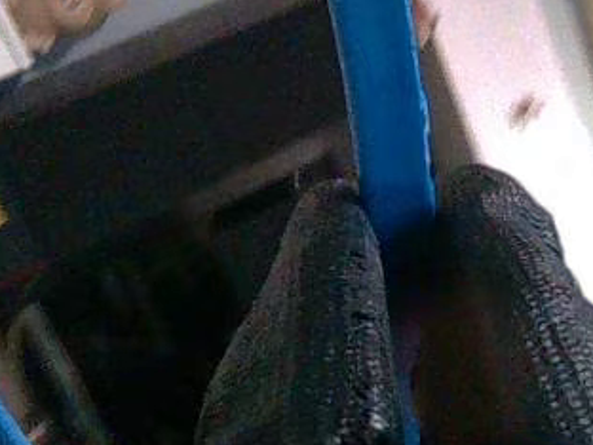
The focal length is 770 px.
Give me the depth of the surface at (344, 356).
6.6 cm
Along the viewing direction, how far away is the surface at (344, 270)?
7.6 cm
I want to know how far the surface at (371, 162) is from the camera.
8.3 cm
